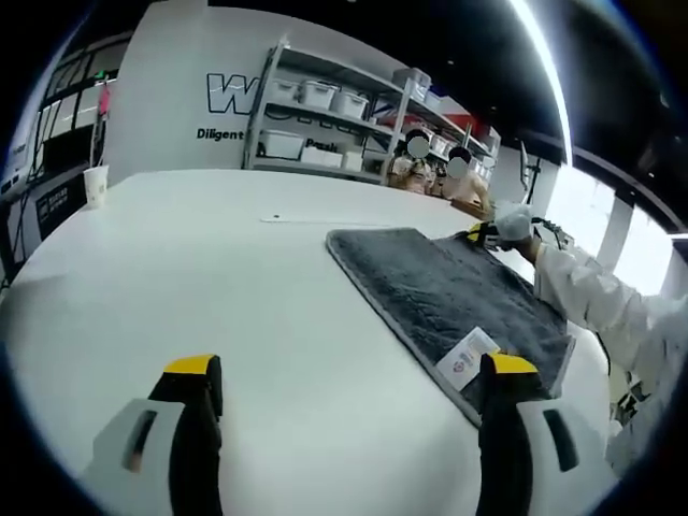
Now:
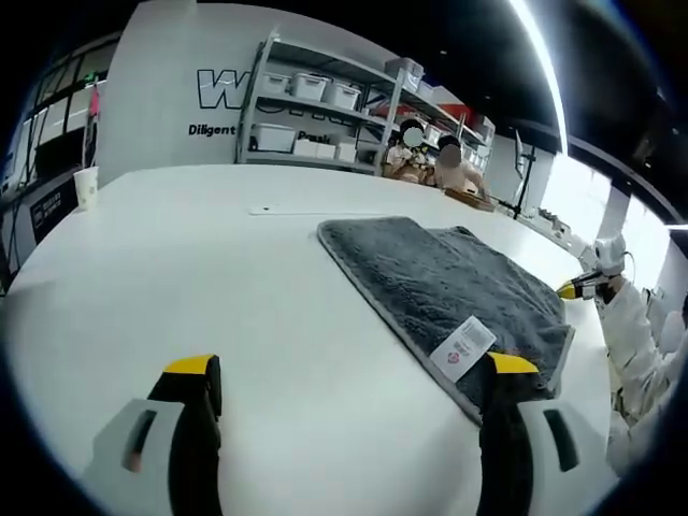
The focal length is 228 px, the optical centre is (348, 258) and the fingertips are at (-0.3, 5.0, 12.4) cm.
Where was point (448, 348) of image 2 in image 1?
[454, 357]
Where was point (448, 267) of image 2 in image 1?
[454, 278]
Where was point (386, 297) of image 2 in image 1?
[394, 307]
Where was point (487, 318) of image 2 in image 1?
[491, 329]
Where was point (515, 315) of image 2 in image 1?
[518, 326]
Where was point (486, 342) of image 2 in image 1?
[490, 352]
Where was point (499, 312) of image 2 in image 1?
[502, 323]
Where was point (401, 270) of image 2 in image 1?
[408, 281]
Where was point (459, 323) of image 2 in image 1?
[465, 333]
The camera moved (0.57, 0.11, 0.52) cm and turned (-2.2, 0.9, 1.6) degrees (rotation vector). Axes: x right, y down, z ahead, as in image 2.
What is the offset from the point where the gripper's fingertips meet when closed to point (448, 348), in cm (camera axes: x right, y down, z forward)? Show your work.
Same point in image 1: (454, 357)
Lens distortion: too large to triangulate
Depth by eye ≈ 15.0 cm
Right of the camera ≈ 7.5 cm
Down from the camera ≈ 6.7 cm
From the fingertips = (right, down, depth) - fingertips = (7.5, 6.7, 15.0) - (-0.3, 5.0, 12.4) = (7.8, 1.7, 2.6) cm
If I closed now, would that point be between the fingertips? no
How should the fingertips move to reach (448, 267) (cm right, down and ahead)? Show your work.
Same point in image 1: (454, 278)
Lens distortion: small
Corrected for the turn = (454, 278) rotated by (2.2, -0.9, -1.6) degrees = (450, 266)
Shift in x = 450 - 448 = 2 px, too small to triangulate
Depth by eye ≈ 28.3 cm
Right of the camera ≈ 13.4 cm
Down from the camera ≈ 1.1 cm
From the fingertips = (right, down, depth) - fingertips = (13.4, 1.1, 28.3) - (-0.3, 5.0, 12.4) = (13.7, -3.9, 15.9) cm
If I closed now, would that point be between the fingertips? no
